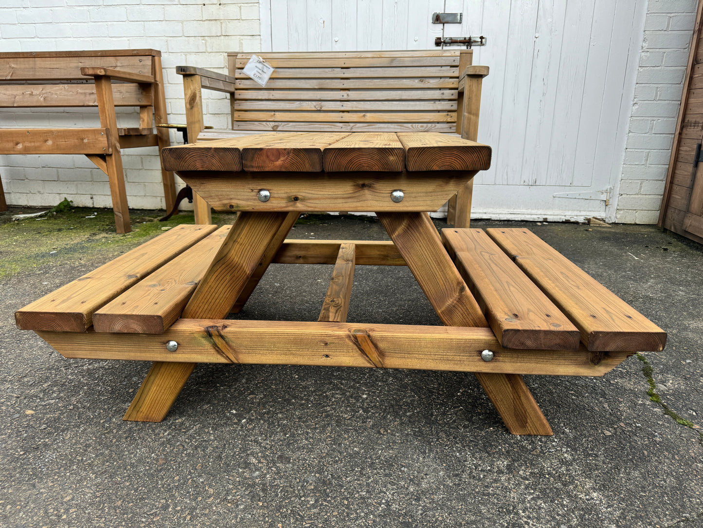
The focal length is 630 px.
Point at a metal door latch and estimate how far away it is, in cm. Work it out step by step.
Location: (460, 41)
Edge pixels: (434, 41), (485, 41)
Size in pixels = 485 - 434 = 51 px
Physical size ≈ 26.7 cm
Depth = focal length × physical size / size in pixels = 630 × 26.7 / 51 = 329.8 cm
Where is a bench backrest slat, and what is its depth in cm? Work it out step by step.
Location: (351, 91)
Edge pixels: (235, 96), (456, 87)
Size in pixels = √((456 - 235)² + (96 - 87)²) = 221 px
Physical size ≈ 107.5 cm
Depth = focal length × physical size / size in pixels = 630 × 107.5 / 221 = 306.4 cm
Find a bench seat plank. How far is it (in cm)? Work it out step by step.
Location: (106, 283)
Edge pixels: (23, 330), (214, 225)
Size in pixels = √((214 - 23)² + (330 - 225)²) = 218 px
Physical size ≈ 50.8 cm
Depth = focal length × physical size / size in pixels = 630 × 50.8 / 218 = 146.8 cm
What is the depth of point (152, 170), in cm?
382.1
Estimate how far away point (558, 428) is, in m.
1.47
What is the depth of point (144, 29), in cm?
359.8
